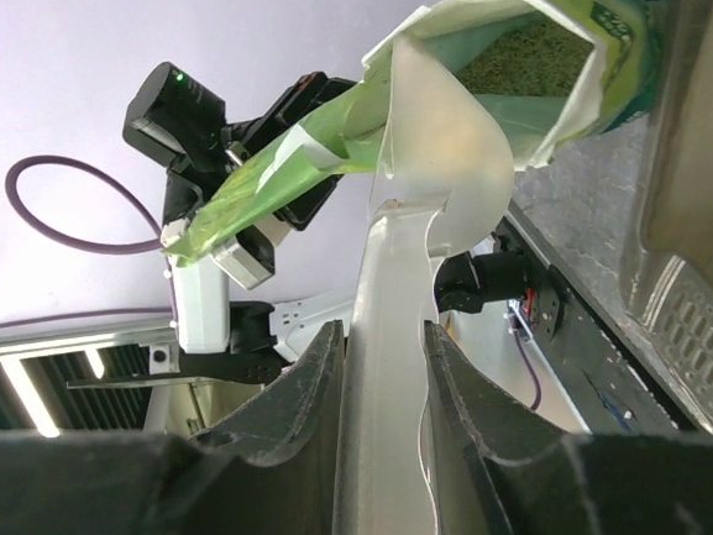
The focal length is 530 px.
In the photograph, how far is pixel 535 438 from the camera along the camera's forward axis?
0.231ft

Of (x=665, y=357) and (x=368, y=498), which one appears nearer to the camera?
(x=368, y=498)

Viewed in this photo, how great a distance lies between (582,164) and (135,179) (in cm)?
66.8

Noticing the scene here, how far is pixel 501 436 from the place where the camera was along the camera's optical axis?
7.1 cm

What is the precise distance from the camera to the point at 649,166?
288mm

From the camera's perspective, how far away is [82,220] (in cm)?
89.2

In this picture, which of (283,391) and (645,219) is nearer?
(283,391)

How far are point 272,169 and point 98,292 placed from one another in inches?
31.74

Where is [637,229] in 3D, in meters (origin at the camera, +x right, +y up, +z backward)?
(0.167, 0.023, -0.306)

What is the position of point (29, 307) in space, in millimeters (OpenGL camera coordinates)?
(-570, -69, -964)

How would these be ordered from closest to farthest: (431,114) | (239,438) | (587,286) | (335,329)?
(239,438) < (335,329) < (431,114) < (587,286)

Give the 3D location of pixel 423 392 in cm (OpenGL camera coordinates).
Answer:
(1.5, -2.8, -12.1)

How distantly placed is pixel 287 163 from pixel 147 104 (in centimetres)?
19.3

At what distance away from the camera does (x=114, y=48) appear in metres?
0.759

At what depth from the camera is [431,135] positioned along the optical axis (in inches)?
6.41

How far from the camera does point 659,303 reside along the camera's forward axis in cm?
30.6

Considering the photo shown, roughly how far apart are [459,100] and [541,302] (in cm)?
50.8

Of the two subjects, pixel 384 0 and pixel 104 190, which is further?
pixel 104 190

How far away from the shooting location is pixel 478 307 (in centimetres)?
65.6

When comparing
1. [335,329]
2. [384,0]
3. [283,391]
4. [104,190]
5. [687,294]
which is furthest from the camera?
[104,190]

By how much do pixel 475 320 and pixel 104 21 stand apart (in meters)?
0.721

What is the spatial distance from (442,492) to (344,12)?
789mm

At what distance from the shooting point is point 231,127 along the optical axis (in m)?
0.440
